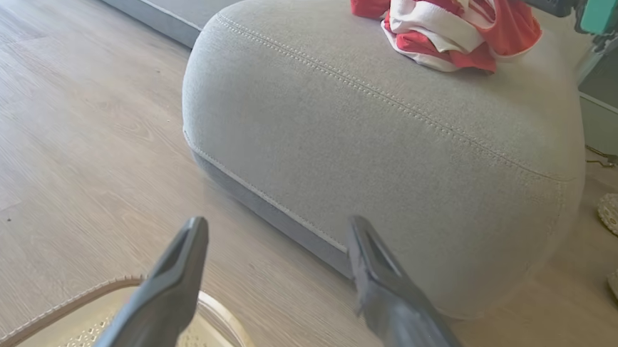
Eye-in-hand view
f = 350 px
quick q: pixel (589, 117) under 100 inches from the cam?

yep

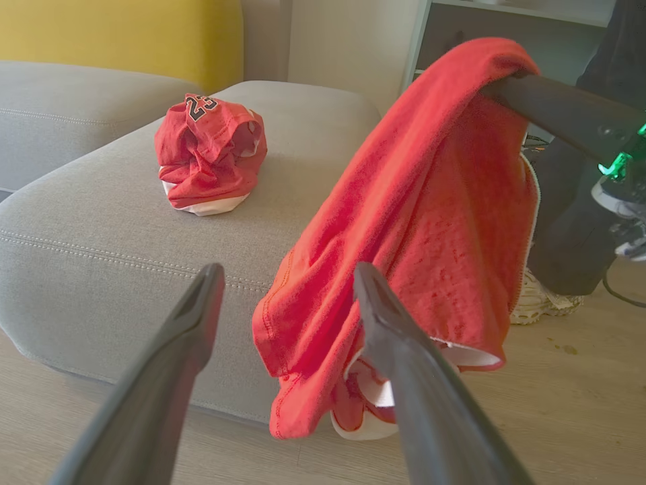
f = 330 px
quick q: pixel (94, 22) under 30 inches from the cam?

nope

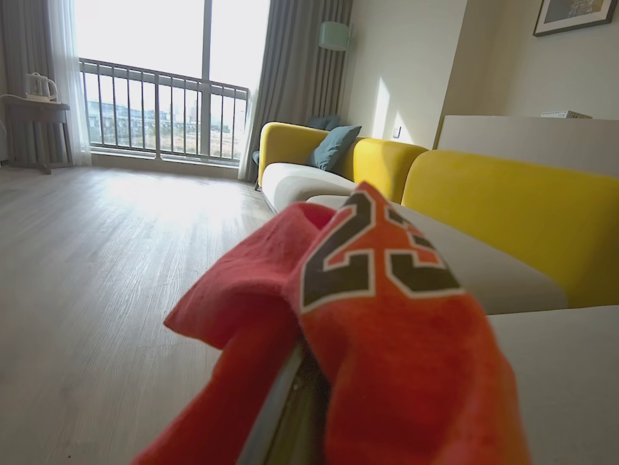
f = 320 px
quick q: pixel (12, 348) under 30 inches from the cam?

nope

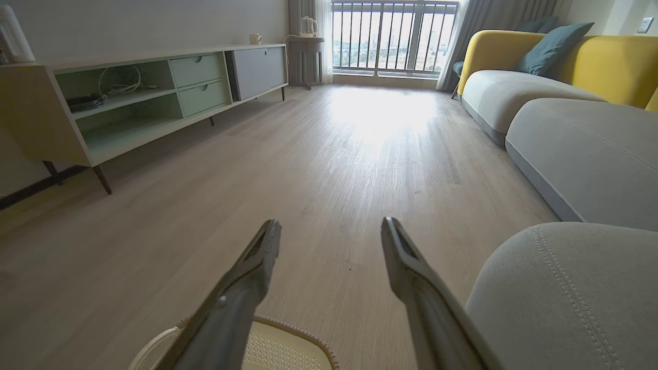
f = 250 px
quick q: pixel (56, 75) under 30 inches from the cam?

nope

